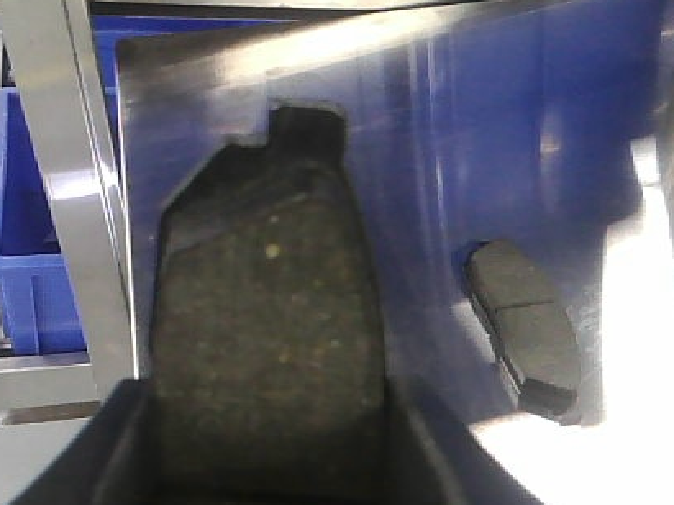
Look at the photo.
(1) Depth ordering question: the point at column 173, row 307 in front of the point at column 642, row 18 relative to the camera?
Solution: yep
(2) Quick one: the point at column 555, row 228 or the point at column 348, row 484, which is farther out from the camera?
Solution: point at column 555, row 228
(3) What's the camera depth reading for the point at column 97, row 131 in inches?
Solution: 25.3
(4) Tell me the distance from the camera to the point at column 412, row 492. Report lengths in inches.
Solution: 3.8
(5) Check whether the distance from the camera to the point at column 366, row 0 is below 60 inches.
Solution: yep
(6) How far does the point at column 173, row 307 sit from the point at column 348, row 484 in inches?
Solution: 1.4
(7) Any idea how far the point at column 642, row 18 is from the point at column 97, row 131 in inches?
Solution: 17.3
